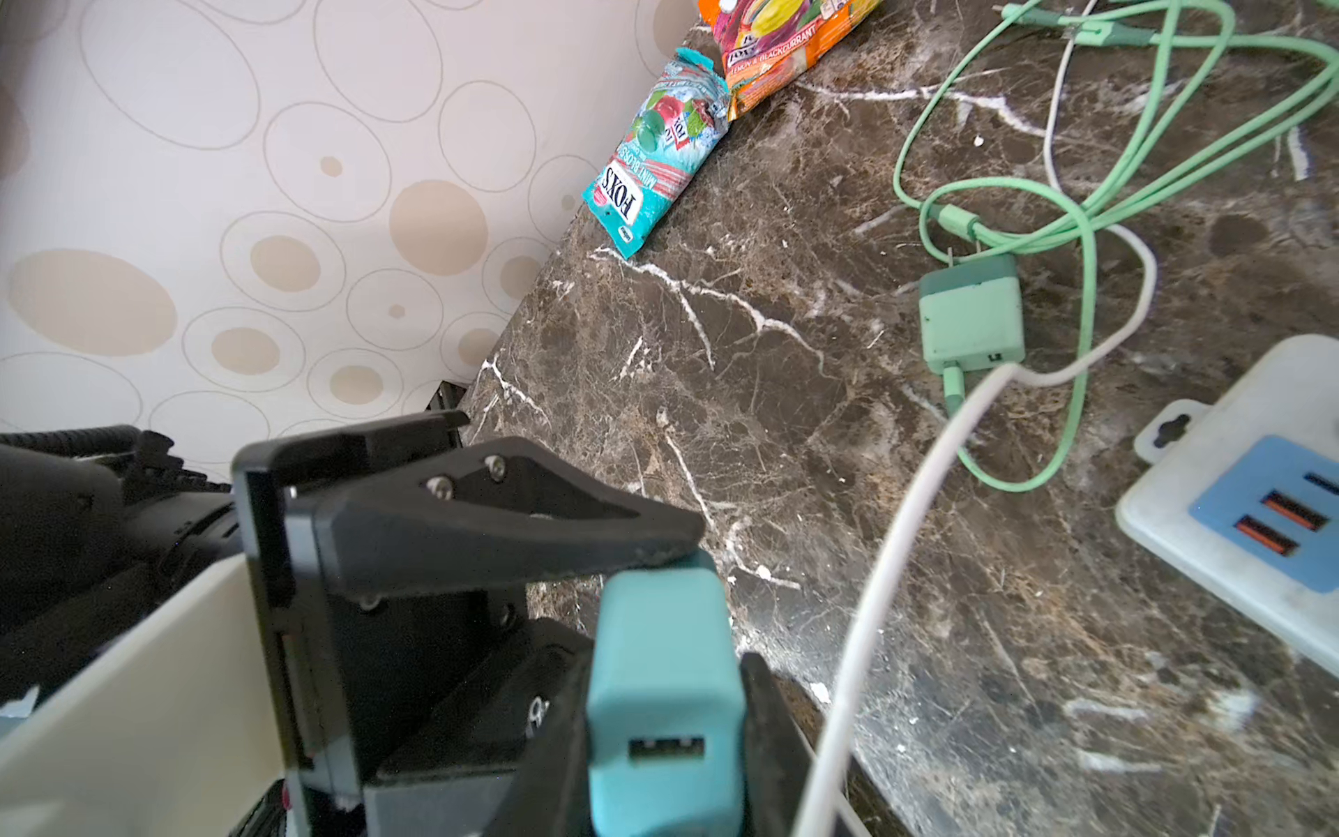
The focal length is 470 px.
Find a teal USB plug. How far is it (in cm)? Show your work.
Pixel: (667, 687)
Endpoints: (587, 696), (744, 696)
Size in pixels = 744 - 587 = 157 px
True size ≈ 2.5 cm
Depth = focal length * true size / size in pixels = 470 * 2.5 / 157 = 7.5 cm
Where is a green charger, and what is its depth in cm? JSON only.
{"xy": [969, 294], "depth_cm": 22.4}
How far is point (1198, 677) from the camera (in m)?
0.167
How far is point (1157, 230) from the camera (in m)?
0.207
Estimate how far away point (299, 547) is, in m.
0.103
